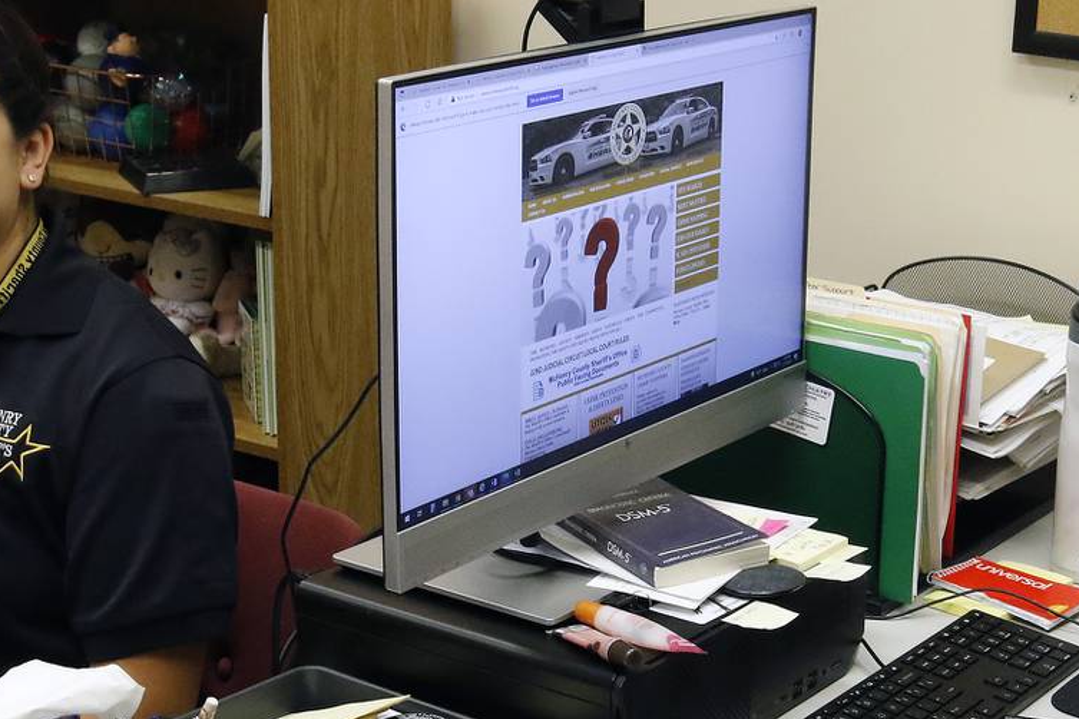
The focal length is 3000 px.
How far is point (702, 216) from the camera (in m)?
2.198
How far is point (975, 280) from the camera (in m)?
2.753
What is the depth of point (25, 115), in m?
2.338
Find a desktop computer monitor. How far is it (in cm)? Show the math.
Pixel: (585, 274)
Endpoints: (386, 582), (770, 13)
Apparent size = √((770 − 386)² + (582 − 13)²) = 686 px
Real size ≈ 47.6 cm
Distance from the camera = focal length × real size ÷ apparent size = 3000 × 47.6 ÷ 686 = 208.2 cm
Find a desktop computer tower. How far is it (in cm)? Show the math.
Pixel: (581, 683)
Endpoints: (295, 650), (840, 675)
Apparent size = √((840 − 295)² + (675 − 650)²) = 546 px
Real size ≈ 37.5 cm
Distance from the camera = focal length × real size ÷ apparent size = 3000 × 37.5 ÷ 546 = 206.0 cm
